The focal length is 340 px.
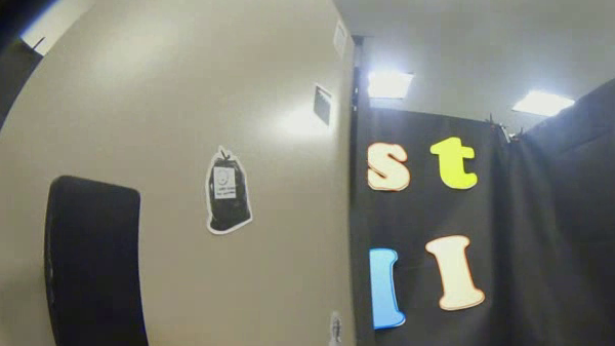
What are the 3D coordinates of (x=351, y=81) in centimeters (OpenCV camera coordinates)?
(5.3, -15.3, 46.7)

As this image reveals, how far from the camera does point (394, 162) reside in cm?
138.1

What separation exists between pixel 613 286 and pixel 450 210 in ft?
2.35

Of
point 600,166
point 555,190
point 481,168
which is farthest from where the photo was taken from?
point 481,168

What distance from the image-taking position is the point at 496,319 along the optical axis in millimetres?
907

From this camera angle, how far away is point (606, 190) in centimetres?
72.8

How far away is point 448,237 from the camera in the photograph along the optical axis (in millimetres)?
1133

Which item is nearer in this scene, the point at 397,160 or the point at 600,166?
the point at 600,166

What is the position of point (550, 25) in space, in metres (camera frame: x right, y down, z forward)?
(1.614, -1.484, 1.814)

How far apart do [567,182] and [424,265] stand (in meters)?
0.65

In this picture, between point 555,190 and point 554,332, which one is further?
point 555,190

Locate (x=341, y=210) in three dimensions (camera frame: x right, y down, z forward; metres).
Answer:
(0.040, 0.050, 0.379)

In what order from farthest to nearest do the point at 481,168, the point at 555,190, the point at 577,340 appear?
the point at 481,168 → the point at 555,190 → the point at 577,340

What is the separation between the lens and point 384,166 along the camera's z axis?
4.481 ft

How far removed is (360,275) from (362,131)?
216 mm

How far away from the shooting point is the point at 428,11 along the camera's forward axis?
211.9 centimetres

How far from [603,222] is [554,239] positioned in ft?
0.73

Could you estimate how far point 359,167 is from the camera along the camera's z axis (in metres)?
0.42

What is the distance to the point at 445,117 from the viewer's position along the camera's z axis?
1.56 metres

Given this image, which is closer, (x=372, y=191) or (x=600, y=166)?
(x=600, y=166)

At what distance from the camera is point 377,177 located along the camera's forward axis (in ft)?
4.36

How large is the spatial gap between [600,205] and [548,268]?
0.32 meters

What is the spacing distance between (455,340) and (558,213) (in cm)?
66.0
